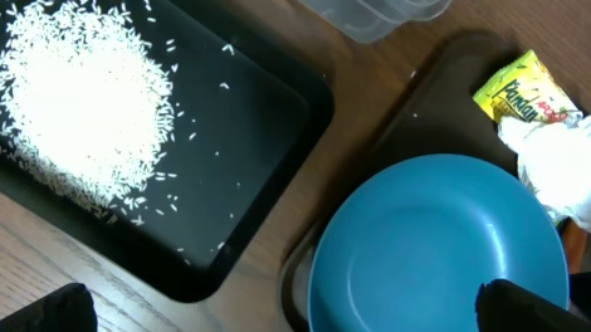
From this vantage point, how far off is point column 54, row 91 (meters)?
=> Around 0.297 meters.
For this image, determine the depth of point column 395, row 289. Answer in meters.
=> Around 0.338 meters.
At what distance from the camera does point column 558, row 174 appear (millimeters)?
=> Around 342 millimeters.
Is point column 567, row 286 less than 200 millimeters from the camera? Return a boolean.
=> False
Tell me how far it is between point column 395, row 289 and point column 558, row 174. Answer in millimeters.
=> Around 166 millimeters.
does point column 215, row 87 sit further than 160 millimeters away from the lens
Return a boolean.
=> True
